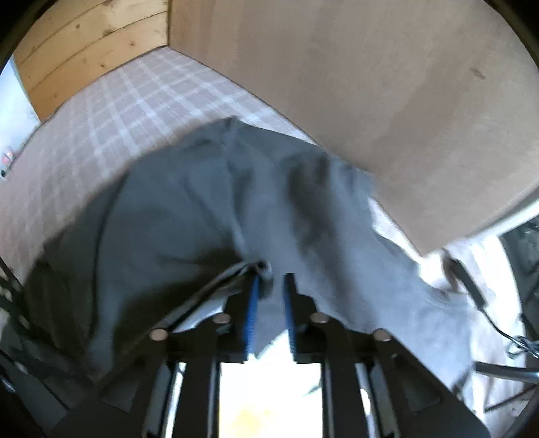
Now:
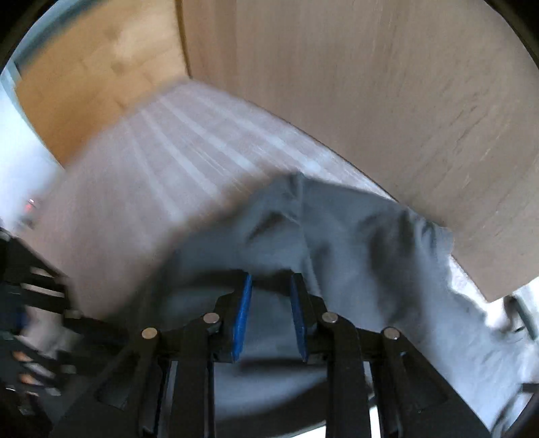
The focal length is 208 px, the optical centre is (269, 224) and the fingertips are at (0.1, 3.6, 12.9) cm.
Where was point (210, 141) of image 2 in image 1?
[171, 95]
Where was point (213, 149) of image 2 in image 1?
[172, 101]
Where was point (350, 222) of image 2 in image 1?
[274, 158]
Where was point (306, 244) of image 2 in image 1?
[231, 171]
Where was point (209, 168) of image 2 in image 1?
[167, 114]
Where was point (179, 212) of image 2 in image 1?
[136, 147]
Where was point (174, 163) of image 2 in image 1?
[139, 111]
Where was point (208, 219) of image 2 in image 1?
[158, 151]
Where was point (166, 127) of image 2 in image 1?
[138, 83]
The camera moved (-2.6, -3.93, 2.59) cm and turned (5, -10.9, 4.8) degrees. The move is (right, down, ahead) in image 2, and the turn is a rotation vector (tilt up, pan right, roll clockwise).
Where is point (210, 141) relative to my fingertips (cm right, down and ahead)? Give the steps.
Match in image 1: (171, 95)
Lens distortion: too large to triangulate
Depth ≈ 19.1 cm
Right of the camera ≈ -5.9 cm
Down from the camera ≈ -8.4 cm
From the fingertips = (right, down, depth) − fingertips = (-5.9, -8.4, 19.1) − (0.1, 3.6, 12.9) = (-6.0, -12.0, 6.2) cm
If I closed now, would that point be between the fingertips? no
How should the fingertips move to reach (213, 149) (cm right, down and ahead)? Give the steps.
Match in image 1: (172, 101)
Lens distortion: too large to triangulate
Depth ≈ 18.5 cm
Right of the camera ≈ -5.4 cm
Down from the camera ≈ -7.3 cm
From the fingertips = (right, down, depth) − fingertips = (-5.4, -7.3, 18.5) − (0.1, 3.6, 12.9) = (-5.5, -10.9, 5.6) cm
If I closed now, would that point be between the fingertips? no
